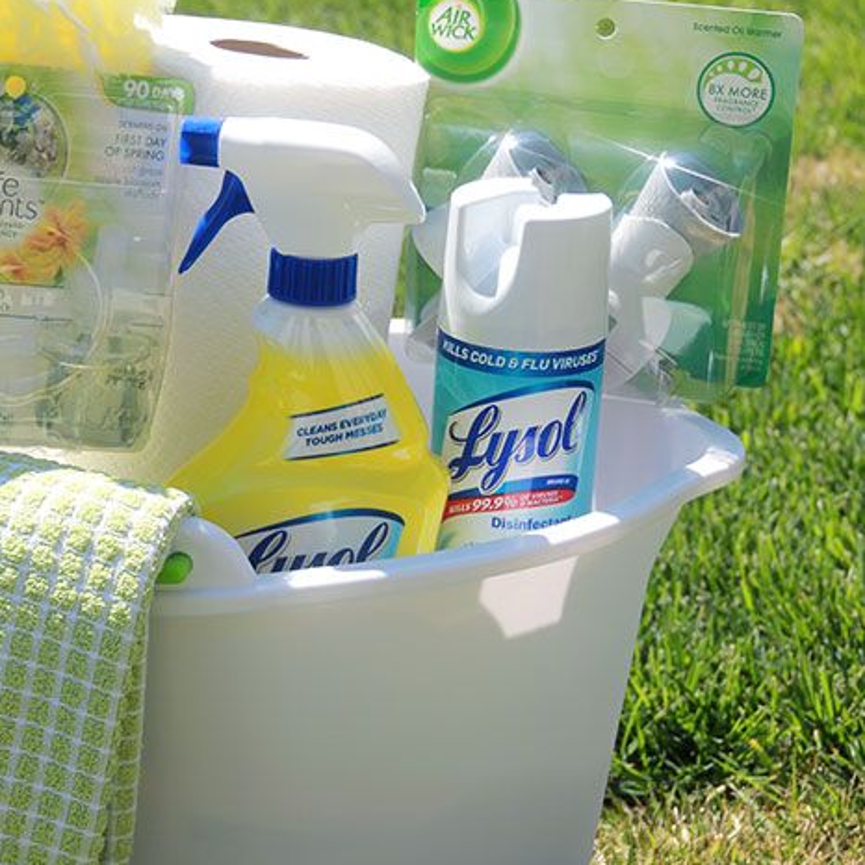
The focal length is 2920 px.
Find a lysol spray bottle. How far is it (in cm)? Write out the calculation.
Location: (518, 359)
Edges: (507, 533), (529, 184)
Size in pixels = sqrt((529 - 507)^2 + (533 - 184)^2) = 350 px
Actual size ≈ 13.9 cm
Depth = focal length * actual size / size in pixels = 2920 * 13.9 / 350 = 116.0 cm
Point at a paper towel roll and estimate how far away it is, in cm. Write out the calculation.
Location: (244, 244)
Edges: (162, 481), (322, 32)
Size in pixels = sqrt((322 - 162)^2 + (481 - 32)^2) = 477 px
Actual size ≈ 20.0 cm
Depth = focal length * actual size / size in pixels = 2920 * 20.0 / 477 = 122.4 cm
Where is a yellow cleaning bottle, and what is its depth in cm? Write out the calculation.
Location: (314, 359)
Edges: (292, 121), (333, 563)
Size in pixels = sqrt((333 - 292)^2 + (563 - 121)^2) = 444 px
Actual size ≈ 17.3 cm
Depth = focal length * actual size / size in pixels = 2920 * 17.3 / 444 = 113.8 cm
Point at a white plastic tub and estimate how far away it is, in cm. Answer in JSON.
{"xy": [398, 741], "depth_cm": 115.0}
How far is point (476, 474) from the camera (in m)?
1.18
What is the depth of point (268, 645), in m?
1.11
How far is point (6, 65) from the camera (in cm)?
112.8
